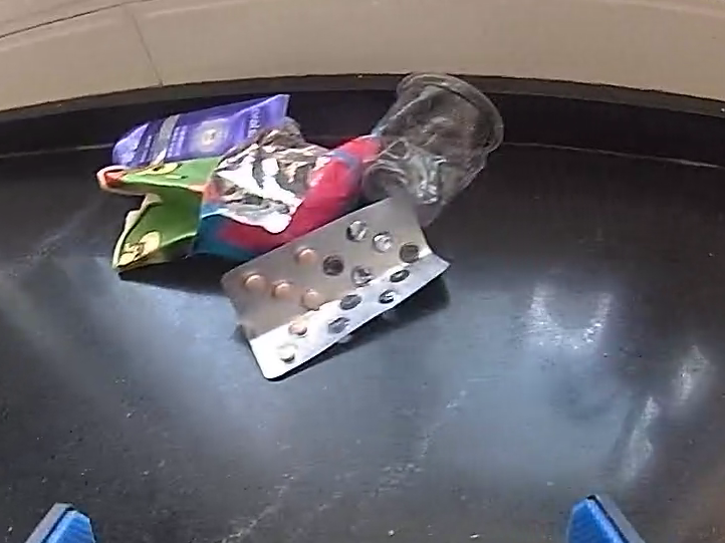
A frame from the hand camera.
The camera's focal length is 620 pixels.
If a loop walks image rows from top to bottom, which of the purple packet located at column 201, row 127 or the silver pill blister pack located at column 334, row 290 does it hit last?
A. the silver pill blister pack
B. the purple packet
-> A.
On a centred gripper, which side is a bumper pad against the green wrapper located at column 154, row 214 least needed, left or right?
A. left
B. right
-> B.
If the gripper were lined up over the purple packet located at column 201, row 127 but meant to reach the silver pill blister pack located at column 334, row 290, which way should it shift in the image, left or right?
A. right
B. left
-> A.
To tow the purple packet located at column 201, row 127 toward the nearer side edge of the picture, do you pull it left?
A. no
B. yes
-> B.
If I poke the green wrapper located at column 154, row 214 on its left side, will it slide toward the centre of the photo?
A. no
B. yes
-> B.
